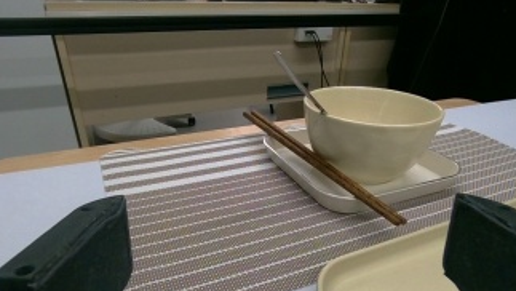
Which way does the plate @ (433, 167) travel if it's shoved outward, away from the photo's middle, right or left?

right

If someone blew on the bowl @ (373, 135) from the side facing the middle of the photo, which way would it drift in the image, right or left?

right

